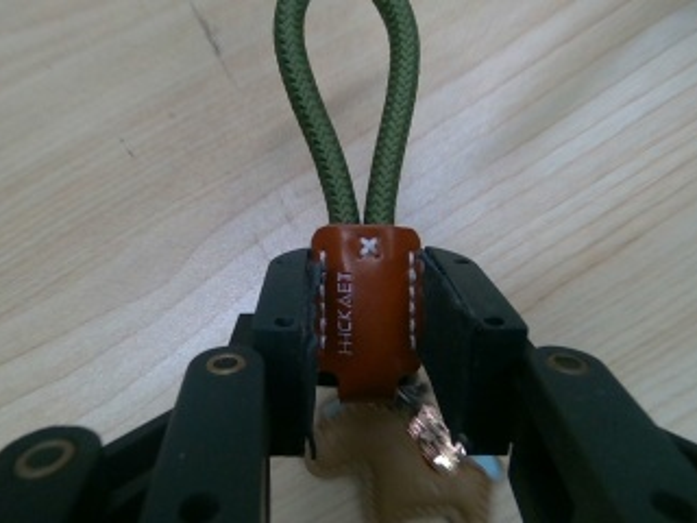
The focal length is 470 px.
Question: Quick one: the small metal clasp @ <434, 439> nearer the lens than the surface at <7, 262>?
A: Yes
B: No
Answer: A

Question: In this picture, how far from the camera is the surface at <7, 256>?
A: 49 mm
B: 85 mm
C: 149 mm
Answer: C

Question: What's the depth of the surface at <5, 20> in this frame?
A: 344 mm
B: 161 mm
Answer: B

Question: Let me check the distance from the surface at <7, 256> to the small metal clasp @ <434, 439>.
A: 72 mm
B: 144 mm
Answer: B

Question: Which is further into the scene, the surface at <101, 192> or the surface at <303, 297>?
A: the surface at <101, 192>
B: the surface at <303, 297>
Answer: A

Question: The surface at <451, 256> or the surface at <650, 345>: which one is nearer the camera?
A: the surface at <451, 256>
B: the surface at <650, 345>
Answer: A

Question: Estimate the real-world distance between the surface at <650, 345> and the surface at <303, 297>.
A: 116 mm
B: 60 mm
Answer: A

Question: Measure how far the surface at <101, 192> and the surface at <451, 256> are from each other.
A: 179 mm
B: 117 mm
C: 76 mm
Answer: B

